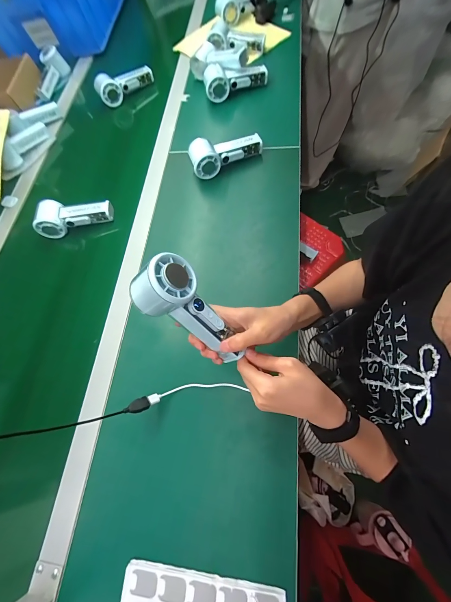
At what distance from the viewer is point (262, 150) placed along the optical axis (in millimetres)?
569

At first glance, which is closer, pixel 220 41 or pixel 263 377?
pixel 263 377

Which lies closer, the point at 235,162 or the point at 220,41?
the point at 235,162

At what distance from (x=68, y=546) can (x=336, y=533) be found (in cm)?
82.7

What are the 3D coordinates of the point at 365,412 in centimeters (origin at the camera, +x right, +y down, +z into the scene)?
(22.0, 17.4, 40.9)

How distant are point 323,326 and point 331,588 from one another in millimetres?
600

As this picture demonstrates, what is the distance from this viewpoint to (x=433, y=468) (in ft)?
0.86

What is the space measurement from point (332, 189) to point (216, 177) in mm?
1086

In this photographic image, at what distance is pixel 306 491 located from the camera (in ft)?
2.71

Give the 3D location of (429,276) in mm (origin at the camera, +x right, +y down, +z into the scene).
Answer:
(201, -24, 257)

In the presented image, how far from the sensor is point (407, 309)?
11.66 inches

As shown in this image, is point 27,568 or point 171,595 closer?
point 171,595

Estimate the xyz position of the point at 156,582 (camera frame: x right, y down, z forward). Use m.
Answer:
(-0.085, 0.346, 0.322)

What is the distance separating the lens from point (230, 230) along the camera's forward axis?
50.9cm

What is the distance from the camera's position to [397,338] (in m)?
0.31

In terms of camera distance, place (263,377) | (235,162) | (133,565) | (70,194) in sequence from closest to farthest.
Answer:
(263,377)
(133,565)
(235,162)
(70,194)

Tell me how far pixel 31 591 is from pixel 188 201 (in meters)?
0.66

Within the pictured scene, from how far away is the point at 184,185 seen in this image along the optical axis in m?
0.59

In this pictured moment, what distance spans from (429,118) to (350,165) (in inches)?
13.24

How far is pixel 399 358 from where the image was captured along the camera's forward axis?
0.31 meters

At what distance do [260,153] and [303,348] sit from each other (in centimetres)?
43.8

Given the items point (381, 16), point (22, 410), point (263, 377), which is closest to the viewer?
point (263, 377)

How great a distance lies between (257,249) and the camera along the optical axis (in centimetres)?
48.3
